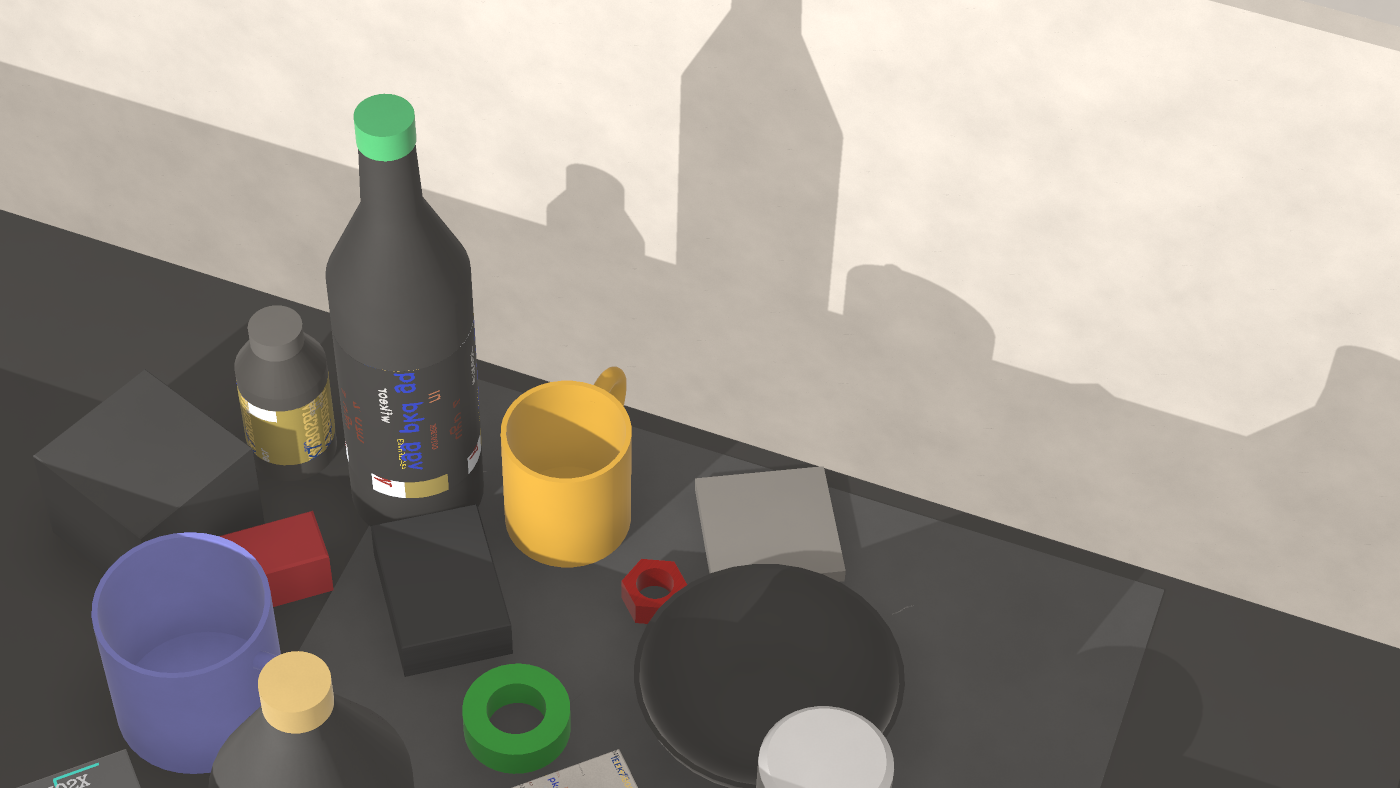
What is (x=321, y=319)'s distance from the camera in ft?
5.469

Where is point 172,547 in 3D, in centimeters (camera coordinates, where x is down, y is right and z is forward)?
(8.1, -27.8, 145.2)

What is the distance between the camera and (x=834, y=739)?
1342 millimetres

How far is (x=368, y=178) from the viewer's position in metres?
1.372

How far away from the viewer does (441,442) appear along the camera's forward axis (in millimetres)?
1502

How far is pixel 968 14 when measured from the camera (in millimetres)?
1653

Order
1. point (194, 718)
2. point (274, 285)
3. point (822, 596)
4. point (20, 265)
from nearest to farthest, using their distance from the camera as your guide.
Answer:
point (194, 718), point (822, 596), point (20, 265), point (274, 285)

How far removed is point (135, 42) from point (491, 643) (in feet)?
2.187

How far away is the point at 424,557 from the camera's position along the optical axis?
1520mm

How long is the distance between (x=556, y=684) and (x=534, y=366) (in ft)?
2.027

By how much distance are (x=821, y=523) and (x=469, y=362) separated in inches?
9.03

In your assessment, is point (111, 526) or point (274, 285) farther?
point (274, 285)

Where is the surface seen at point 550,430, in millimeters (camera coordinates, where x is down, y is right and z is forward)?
(21, -85, 1565)

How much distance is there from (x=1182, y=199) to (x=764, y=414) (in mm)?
422

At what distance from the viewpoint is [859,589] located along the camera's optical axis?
1549 mm

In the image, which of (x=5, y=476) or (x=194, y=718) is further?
(x=5, y=476)

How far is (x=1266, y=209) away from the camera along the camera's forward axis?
5.515 feet

